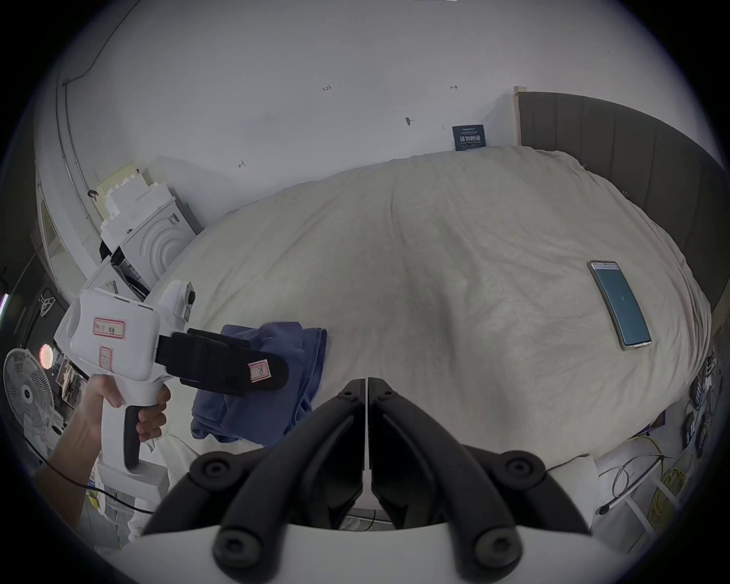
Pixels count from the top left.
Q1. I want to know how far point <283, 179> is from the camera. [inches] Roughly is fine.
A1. ~43 inches

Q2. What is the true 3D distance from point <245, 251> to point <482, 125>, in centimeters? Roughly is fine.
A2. ~125 centimeters

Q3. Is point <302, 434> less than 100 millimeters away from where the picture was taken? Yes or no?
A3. Yes

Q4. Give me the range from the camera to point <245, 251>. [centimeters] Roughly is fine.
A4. ~58 centimeters

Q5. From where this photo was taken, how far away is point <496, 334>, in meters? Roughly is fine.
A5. ~0.22 meters

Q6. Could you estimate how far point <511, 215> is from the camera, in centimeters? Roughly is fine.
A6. ~36 centimeters

